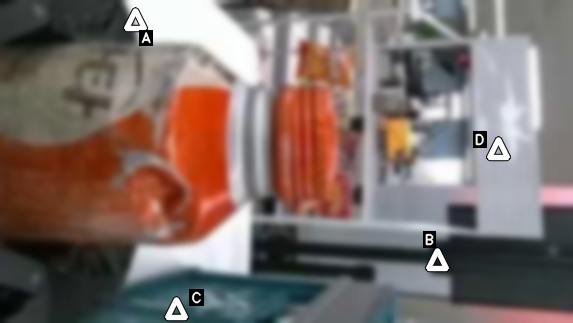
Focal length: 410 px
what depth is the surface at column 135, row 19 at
0.43m
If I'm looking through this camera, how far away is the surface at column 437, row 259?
1.35m
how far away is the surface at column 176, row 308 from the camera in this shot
0.34m
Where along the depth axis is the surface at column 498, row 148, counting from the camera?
1.38m
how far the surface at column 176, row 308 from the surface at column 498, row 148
1.32m
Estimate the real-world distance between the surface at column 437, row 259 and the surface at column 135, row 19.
1.22m
